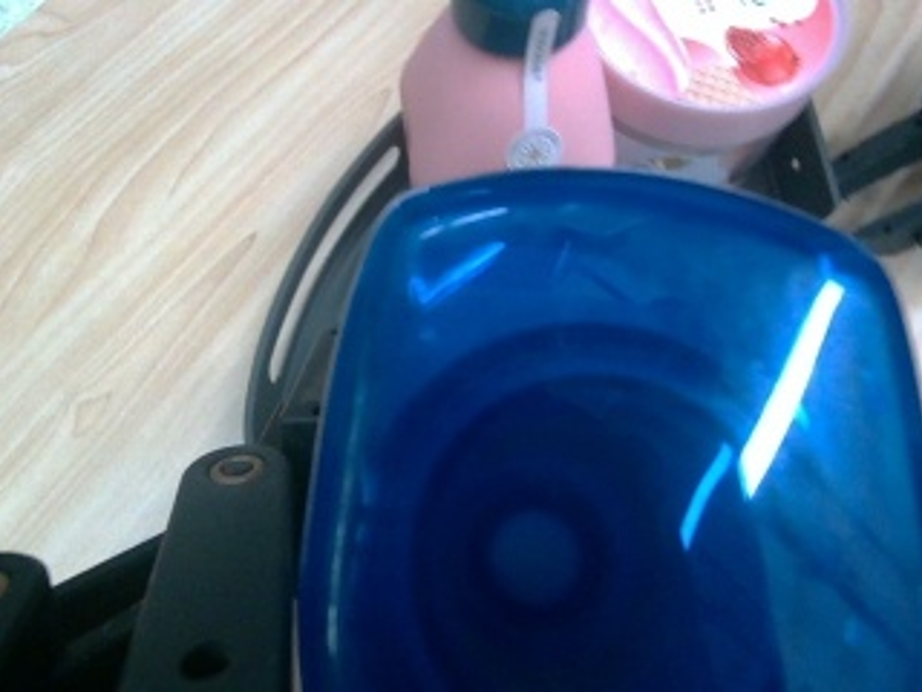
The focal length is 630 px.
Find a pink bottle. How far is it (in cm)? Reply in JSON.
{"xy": [505, 102], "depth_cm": 17.8}
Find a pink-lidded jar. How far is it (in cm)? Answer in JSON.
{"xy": [715, 64], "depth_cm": 21.8}
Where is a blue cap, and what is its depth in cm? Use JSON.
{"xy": [488, 30], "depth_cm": 16.4}
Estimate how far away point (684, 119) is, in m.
0.22
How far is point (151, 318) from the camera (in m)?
0.27
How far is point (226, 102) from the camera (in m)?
0.31
